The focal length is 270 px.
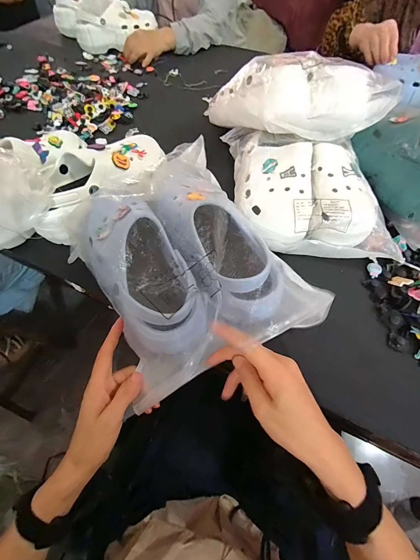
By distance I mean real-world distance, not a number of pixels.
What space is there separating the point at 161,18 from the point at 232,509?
4.915 ft

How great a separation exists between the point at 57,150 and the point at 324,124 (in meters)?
0.44

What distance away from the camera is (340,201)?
1.253 ft

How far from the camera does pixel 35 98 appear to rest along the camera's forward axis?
668 mm

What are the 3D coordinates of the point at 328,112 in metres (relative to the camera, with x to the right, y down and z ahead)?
(0.196, -0.276, 0.441)

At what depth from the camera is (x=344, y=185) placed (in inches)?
15.68

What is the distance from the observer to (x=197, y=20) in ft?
2.65

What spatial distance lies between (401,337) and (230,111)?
484mm

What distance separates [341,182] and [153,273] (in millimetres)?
312

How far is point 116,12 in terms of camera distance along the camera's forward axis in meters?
0.78

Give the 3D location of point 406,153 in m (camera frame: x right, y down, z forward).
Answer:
(0.316, -0.204, 0.431)

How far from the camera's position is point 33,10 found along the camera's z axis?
127.7 centimetres

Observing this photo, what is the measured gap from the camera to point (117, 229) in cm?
33.0

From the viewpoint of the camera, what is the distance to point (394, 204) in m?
0.45

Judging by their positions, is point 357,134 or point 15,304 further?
point 15,304

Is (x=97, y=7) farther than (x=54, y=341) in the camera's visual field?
No

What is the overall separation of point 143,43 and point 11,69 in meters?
0.41

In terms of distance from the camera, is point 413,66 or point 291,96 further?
point 413,66

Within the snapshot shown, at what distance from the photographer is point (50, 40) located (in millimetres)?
859

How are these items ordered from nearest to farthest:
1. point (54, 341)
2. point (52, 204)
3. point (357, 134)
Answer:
point (52, 204), point (357, 134), point (54, 341)

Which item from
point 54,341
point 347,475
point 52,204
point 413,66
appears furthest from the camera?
point 54,341

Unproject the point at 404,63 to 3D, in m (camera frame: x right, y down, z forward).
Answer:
(0.470, -0.523, 0.645)

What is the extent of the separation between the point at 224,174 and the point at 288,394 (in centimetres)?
48.1
